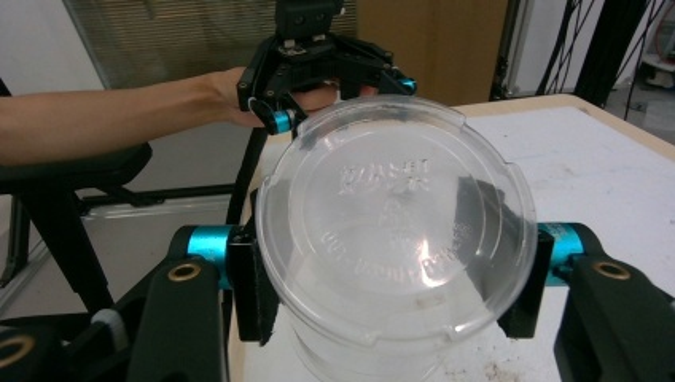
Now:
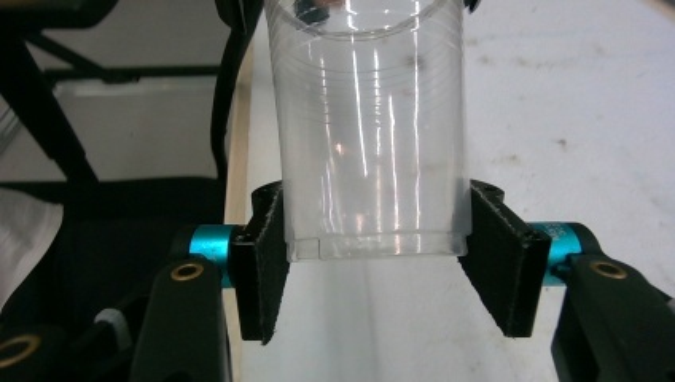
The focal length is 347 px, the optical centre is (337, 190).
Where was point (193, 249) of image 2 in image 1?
on the gripper
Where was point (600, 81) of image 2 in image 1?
[573, 201]
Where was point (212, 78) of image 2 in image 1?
[230, 196]
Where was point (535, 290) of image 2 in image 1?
on the gripper
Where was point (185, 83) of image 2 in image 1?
[205, 202]
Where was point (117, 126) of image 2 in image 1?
[139, 246]
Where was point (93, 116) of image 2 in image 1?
[118, 238]
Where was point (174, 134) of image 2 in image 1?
hidden
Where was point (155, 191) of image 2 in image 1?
hidden
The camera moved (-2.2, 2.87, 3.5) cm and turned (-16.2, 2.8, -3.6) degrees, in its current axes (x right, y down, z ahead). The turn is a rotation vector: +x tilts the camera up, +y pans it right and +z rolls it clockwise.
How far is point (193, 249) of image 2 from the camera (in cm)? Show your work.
In image 1: it moves with the camera, so can't triangulate
Depth by eye ≈ 7.7 cm
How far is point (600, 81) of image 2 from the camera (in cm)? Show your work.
In image 1: (573, 201)
Lens distortion: small
Without the rotation = (573, 201) rotated by (16.2, -2.8, 3.6) degrees = (556, 117)
Parallax in x = 556 − 600 = -44 px
Pixels from centre = 556 − 337 = 219 px
Depth = (focal length × move right − pixels from centre × move ahead) ÷ parallax = (347 × (-2.2) − 219 × 3.5) ÷ (-44) = (-763.4 − 766.5) ÷ (-44) = -1529.9 ÷ (-44) = 34.8 cm
